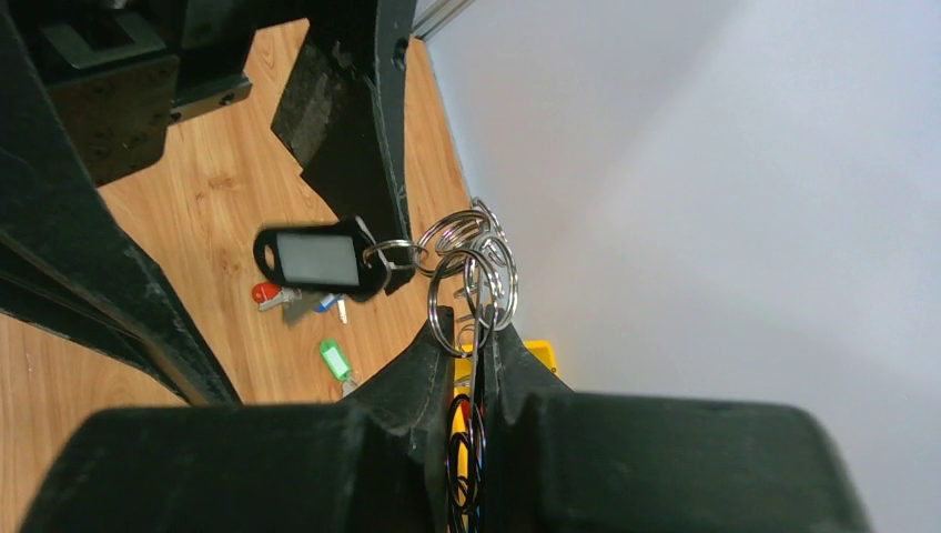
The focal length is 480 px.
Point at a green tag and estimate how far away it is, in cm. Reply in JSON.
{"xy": [334, 360], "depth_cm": 51.7}
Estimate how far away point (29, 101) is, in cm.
7.1
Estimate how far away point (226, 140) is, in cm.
50.6
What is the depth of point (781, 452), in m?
0.032
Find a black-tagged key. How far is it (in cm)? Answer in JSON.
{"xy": [319, 265], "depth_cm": 14.3}
